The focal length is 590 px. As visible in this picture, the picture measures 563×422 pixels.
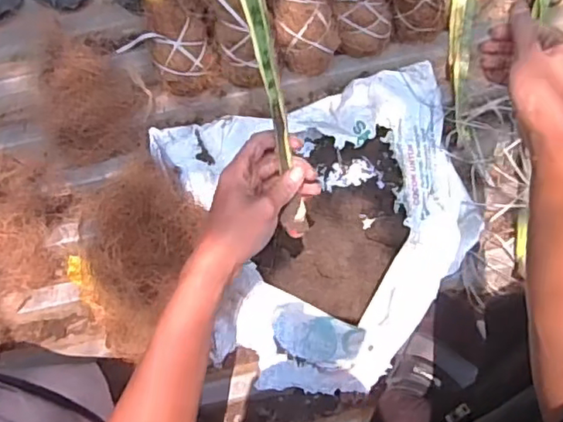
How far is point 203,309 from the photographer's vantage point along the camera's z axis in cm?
48.1

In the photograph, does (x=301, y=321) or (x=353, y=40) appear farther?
(x=353, y=40)

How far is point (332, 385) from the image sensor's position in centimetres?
67.7

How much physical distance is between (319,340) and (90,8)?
0.63 meters

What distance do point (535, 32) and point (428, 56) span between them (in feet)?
1.01

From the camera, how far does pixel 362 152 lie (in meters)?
0.81

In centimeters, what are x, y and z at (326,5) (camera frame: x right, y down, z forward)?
(6.2, -28.0, 80.3)

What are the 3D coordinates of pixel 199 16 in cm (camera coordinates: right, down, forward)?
(-11.0, -26.1, 79.6)

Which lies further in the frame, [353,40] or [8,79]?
[8,79]

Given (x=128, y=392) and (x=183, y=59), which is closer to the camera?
(x=128, y=392)

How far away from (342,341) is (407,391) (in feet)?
0.29

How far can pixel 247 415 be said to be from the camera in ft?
2.40

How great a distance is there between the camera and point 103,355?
75.0 cm

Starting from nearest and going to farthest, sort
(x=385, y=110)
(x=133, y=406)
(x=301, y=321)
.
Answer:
1. (x=133, y=406)
2. (x=301, y=321)
3. (x=385, y=110)

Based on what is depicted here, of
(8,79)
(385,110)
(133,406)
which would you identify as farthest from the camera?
(8,79)

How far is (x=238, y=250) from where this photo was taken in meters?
0.50

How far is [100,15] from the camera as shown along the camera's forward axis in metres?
0.94

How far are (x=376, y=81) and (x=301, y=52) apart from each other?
0.12 m

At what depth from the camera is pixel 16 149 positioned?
85.0cm

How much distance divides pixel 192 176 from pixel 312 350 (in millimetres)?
264

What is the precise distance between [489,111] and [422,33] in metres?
0.15

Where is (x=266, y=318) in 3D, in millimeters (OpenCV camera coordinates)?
(-18, 129, 709)

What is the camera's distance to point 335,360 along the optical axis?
684 mm
